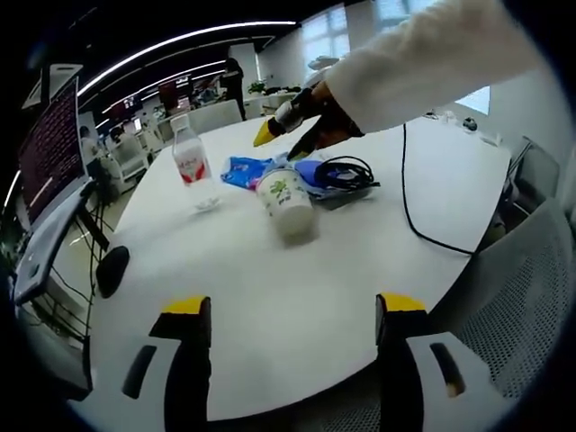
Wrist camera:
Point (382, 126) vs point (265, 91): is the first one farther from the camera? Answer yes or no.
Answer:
no
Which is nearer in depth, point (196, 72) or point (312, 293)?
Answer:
point (312, 293)
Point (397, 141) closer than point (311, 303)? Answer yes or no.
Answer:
no
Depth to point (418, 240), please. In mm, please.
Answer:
224 mm
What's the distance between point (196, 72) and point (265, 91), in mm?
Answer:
3090 mm
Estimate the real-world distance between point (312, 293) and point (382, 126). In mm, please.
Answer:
204 mm
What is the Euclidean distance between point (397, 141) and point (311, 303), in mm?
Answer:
597 mm
